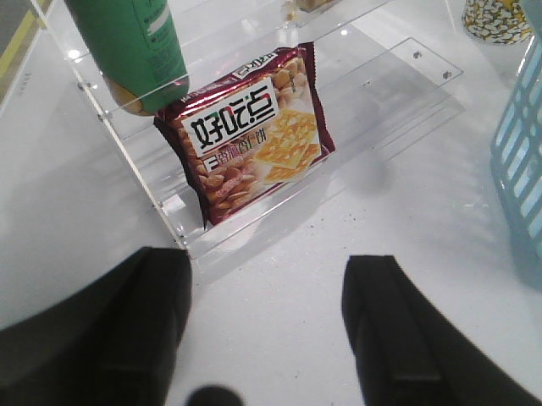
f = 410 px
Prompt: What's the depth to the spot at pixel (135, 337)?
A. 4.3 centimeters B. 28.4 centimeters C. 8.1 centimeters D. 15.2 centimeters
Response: C

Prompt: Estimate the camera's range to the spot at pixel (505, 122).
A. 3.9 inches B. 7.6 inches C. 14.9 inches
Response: C

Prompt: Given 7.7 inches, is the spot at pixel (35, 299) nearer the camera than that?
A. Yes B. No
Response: B

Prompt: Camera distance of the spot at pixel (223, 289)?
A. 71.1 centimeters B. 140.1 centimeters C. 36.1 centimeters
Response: C

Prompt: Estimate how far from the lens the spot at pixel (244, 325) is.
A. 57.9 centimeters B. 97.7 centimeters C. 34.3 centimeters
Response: C

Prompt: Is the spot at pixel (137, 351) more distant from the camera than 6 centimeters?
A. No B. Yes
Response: B

